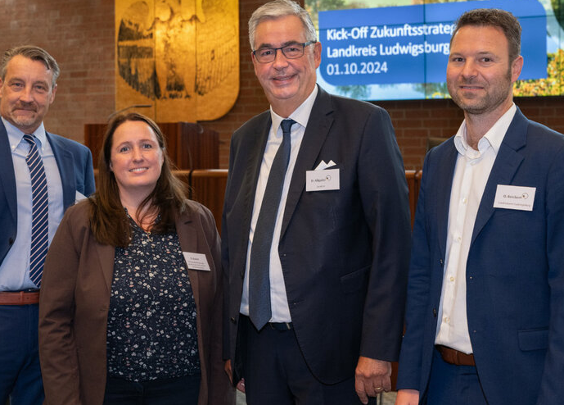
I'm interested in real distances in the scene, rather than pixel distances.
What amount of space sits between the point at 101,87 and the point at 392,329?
7756 millimetres

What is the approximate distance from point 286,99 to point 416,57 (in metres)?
5.55

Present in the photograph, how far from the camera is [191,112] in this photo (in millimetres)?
8226

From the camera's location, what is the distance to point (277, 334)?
6.21 ft

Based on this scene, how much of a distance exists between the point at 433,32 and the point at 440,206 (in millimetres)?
5715

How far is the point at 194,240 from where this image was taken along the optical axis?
2134 millimetres

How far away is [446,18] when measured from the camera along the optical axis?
7.05 metres

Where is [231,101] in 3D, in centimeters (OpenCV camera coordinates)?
(-56, -112, 816)

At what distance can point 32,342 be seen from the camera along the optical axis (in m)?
2.27

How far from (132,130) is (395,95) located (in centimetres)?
555

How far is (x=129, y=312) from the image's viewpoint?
6.66 ft

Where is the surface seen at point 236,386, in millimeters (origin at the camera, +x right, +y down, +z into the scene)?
(-126, 515, 2076)

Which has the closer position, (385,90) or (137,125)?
(137,125)

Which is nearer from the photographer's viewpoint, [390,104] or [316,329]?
[316,329]

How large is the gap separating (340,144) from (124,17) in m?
7.10

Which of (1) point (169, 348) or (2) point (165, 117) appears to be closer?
(1) point (169, 348)

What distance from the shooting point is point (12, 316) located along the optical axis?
225 centimetres

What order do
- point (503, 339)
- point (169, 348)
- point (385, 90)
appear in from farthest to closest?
point (385, 90)
point (169, 348)
point (503, 339)

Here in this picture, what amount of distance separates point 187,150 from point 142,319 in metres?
3.53

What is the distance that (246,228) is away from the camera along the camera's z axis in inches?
77.5

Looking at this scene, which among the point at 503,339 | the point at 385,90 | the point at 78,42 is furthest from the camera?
the point at 78,42

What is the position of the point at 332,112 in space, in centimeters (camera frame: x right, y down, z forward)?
(13, -24, 197)

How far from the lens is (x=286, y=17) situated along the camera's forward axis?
1.94 metres
